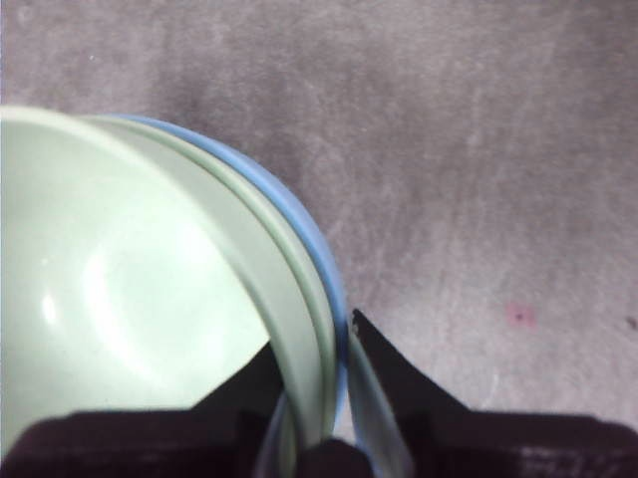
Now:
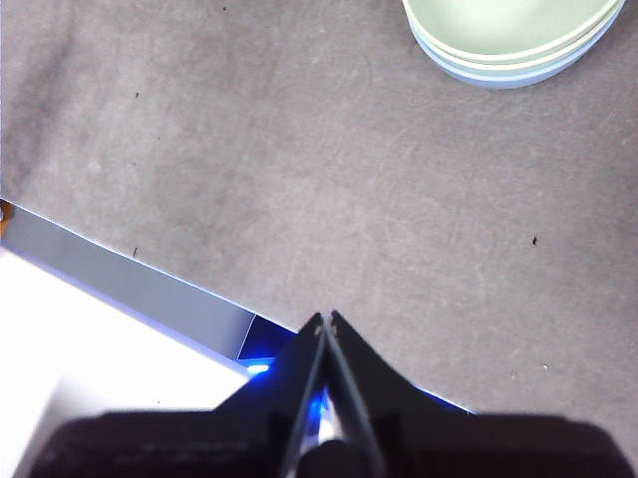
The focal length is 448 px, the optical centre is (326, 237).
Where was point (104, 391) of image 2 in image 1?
out of view
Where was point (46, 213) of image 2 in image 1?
out of view
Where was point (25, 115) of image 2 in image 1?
out of view
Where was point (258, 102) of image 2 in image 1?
out of view
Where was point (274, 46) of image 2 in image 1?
out of view
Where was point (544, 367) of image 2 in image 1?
out of view
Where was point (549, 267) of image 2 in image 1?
out of view
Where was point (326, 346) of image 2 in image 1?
on the gripper
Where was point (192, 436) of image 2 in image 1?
on the gripper
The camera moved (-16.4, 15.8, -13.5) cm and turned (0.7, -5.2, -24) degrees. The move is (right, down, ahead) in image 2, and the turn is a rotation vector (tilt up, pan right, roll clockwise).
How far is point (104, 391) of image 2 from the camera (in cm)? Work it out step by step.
In image 1: out of view, so can't triangulate
Depth by eye ≈ 42.4 cm
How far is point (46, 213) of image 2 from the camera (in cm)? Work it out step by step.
In image 1: out of view, so can't triangulate
Depth by eye ≈ 47.4 cm
